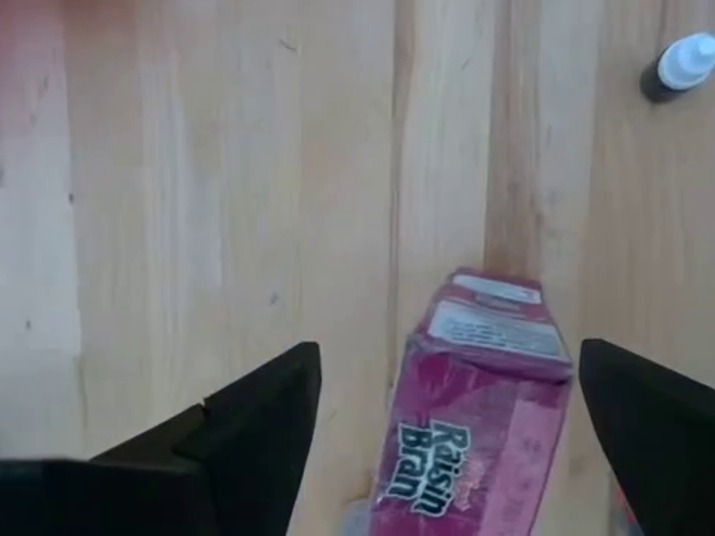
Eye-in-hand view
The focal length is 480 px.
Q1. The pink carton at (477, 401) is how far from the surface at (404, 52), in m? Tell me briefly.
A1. I get 0.178 m.

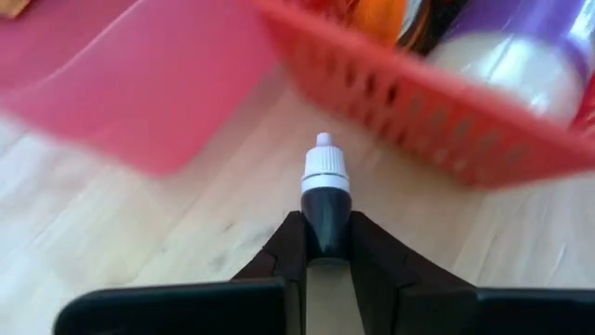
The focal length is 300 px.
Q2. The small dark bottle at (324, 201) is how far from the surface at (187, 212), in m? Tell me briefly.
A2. I get 0.053 m.

